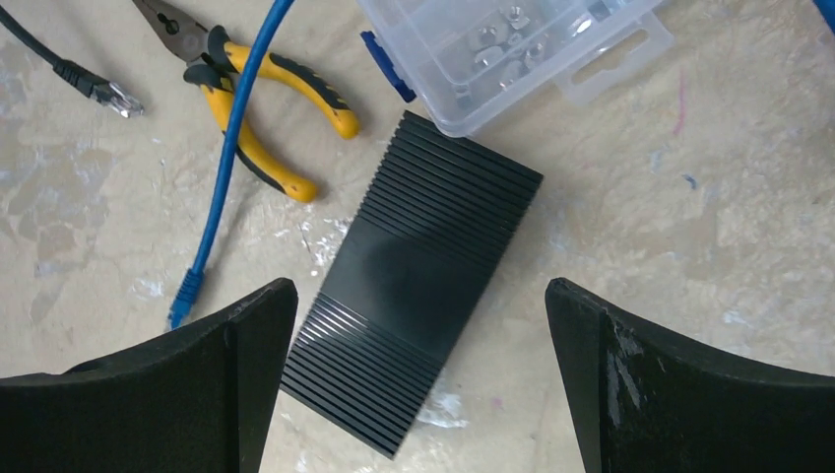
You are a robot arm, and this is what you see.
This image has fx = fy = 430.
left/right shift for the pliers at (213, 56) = Left: 11 cm
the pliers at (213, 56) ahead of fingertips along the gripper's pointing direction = 13 cm
